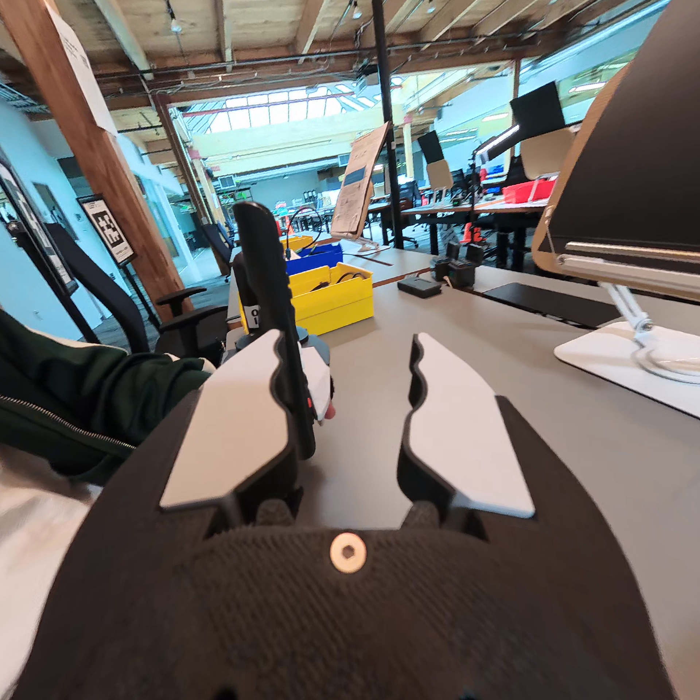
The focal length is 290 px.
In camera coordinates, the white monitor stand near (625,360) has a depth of 38 cm.
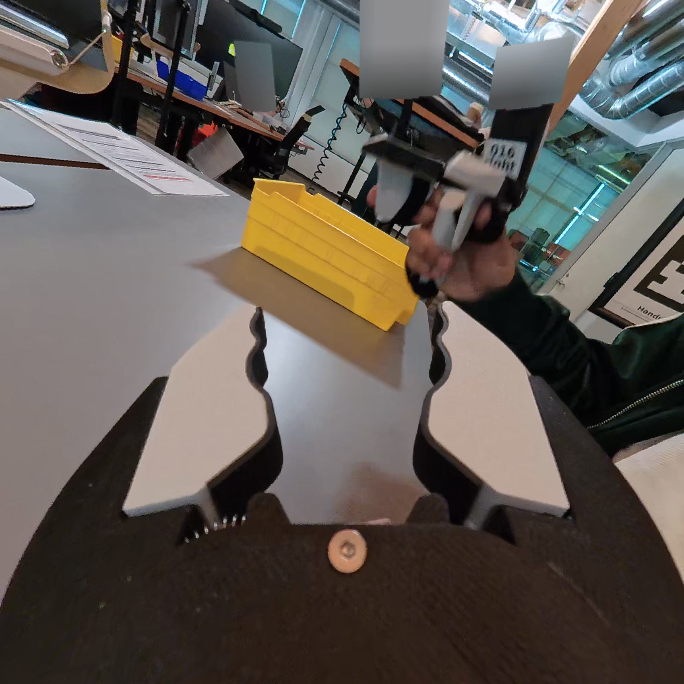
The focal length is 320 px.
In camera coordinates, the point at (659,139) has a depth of 297 cm.
